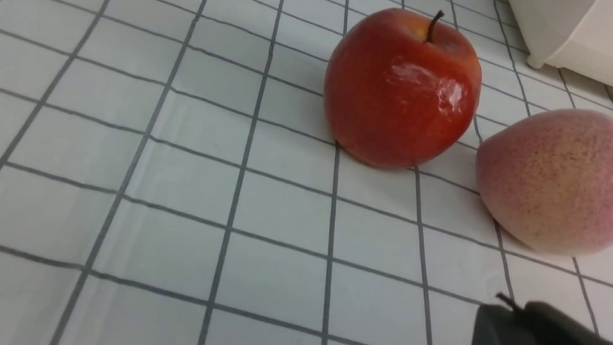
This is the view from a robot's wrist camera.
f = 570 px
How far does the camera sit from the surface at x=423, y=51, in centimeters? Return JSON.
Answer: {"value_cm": 25.9}
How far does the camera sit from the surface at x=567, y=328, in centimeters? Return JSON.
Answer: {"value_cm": 10.4}
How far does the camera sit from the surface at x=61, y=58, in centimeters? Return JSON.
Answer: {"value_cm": 26.8}
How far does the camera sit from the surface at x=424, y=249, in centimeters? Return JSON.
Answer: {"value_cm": 27.5}
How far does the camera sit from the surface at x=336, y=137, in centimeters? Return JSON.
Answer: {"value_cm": 29.0}
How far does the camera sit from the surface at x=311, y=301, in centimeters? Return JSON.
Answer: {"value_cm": 22.7}
